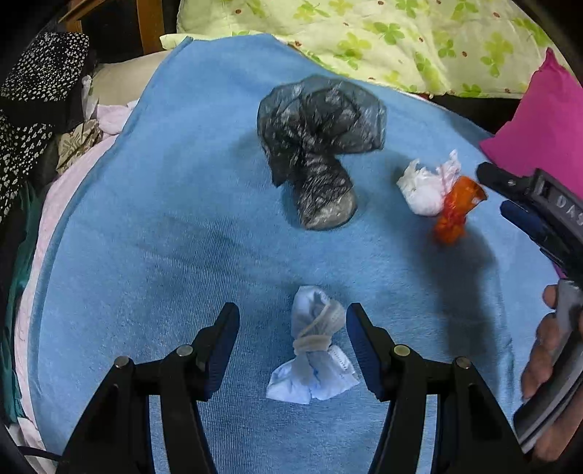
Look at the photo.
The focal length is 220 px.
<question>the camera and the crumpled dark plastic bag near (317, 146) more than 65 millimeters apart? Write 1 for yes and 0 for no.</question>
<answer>1</answer>
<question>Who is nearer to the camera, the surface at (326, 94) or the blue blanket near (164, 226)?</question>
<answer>the surface at (326, 94)</answer>
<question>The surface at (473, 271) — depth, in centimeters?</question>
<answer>17.3 centimeters</answer>
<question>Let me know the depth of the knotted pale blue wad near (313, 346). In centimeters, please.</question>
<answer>12.6 centimeters</answer>
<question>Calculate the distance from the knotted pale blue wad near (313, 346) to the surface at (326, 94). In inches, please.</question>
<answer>7.0 inches</answer>
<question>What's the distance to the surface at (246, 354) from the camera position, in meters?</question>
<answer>0.137 meters</answer>
